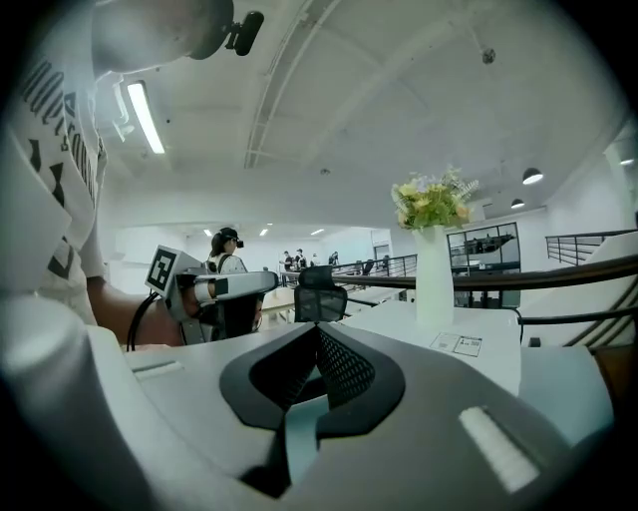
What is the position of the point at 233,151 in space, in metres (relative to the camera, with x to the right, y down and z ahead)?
(-1.645, -1.915, 2.357)

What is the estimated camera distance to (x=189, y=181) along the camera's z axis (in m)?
2.399

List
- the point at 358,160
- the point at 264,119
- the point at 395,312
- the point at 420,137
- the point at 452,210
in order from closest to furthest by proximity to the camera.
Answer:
the point at 452,210, the point at 395,312, the point at 264,119, the point at 420,137, the point at 358,160

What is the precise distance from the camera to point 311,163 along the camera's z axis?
3.069 m

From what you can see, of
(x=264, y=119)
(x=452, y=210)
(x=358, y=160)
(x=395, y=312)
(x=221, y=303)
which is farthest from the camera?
(x=358, y=160)

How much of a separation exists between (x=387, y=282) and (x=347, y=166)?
315.8cm

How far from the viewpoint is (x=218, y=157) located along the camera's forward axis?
2409mm

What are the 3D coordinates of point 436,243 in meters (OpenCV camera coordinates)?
(0.258, -0.018, 0.286)

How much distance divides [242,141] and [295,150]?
3.416 ft

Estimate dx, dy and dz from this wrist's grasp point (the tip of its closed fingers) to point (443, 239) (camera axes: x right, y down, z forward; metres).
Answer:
(0.283, -0.080, 0.175)

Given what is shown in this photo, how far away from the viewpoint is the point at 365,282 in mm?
1181

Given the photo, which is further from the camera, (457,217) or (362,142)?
(362,142)

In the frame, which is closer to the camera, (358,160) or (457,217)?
(457,217)

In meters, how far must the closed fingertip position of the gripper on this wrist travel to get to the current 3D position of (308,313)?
1.092

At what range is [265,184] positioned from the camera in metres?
3.004

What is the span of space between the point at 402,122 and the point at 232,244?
3196 millimetres

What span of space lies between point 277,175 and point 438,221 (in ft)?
11.213

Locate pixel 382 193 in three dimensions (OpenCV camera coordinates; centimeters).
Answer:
(179.7, -165.9, 398.5)

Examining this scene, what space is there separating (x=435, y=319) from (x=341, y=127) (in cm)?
303.6

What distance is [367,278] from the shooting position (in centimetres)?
118.0

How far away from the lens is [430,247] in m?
0.296

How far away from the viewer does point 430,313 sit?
0.958 feet

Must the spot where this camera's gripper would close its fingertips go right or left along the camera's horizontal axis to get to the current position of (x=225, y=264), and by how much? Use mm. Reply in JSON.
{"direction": "left", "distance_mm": 677}

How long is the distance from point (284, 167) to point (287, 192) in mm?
576

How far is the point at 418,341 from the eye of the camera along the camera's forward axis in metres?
0.246

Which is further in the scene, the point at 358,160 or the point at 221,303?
the point at 358,160

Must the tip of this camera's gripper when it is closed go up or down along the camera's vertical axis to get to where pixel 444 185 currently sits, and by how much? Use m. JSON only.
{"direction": "up", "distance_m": 0.192}
